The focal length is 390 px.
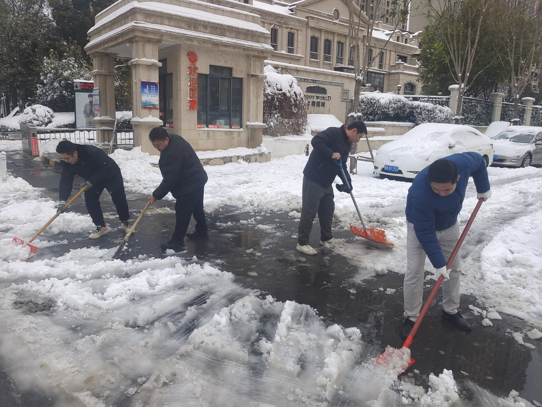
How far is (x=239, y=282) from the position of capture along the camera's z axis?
4.36m

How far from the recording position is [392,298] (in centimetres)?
409

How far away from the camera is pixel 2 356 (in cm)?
293

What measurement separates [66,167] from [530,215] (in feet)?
27.0

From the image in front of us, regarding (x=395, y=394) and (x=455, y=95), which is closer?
(x=395, y=394)

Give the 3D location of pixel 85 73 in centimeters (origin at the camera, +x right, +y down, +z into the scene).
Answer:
(-1194, -837, 2488)

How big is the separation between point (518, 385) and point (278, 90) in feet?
51.4

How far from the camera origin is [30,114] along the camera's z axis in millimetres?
23656

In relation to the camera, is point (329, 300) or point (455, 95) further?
point (455, 95)

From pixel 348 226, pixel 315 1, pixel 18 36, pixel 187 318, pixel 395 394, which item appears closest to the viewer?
pixel 395 394

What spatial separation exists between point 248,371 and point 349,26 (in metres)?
11.9

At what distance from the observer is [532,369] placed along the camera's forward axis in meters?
2.99

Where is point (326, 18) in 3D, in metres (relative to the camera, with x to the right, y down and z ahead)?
(5.05, -16.84, 35.25)

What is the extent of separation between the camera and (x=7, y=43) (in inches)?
1014

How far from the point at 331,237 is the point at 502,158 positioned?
38.2ft

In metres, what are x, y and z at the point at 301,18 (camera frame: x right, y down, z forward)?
(2.66, -16.13, 33.75)

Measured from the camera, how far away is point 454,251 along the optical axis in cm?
343

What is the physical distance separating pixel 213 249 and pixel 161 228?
1.39 m

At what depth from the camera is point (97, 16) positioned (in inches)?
612

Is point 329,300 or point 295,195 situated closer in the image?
point 329,300

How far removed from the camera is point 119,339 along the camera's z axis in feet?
10.4

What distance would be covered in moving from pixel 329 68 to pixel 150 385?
3705 centimetres

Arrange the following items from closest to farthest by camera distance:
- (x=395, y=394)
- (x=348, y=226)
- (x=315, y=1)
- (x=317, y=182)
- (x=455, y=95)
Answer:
(x=395, y=394), (x=317, y=182), (x=348, y=226), (x=455, y=95), (x=315, y=1)
